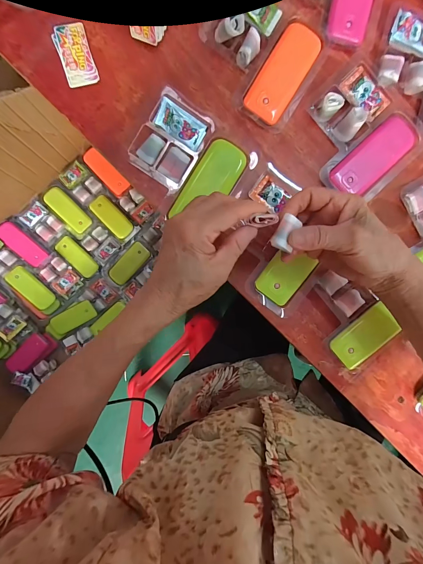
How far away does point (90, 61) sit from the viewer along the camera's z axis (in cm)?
28.9

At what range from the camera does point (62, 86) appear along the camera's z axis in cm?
28.7

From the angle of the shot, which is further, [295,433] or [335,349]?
[335,349]

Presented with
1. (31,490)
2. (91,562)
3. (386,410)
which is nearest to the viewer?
(91,562)

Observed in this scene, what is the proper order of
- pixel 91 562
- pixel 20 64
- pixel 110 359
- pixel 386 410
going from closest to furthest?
1. pixel 91 562
2. pixel 110 359
3. pixel 20 64
4. pixel 386 410

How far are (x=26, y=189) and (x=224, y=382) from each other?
1.849 feet

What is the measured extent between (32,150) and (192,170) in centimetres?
41.0

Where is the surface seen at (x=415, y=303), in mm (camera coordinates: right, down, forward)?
(176, 18, 233)

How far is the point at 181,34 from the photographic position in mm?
297

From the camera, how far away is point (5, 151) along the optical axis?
1.573 feet

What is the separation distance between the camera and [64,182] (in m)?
0.579

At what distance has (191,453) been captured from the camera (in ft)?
0.741

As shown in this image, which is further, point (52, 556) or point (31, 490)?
point (31, 490)

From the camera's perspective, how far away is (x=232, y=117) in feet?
1.005

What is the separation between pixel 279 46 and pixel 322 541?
0.431 metres

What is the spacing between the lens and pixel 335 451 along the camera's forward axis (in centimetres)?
23.5

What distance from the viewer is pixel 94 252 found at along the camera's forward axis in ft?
2.041

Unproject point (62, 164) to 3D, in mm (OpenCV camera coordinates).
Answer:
(-319, -252, 579)

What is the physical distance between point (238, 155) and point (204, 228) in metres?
0.135

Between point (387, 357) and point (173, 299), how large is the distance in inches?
11.02

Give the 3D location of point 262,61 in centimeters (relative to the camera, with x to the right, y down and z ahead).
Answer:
(5.6, -24.0, 29.4)

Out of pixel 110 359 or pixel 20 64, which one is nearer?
pixel 110 359

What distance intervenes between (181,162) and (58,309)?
50.9cm
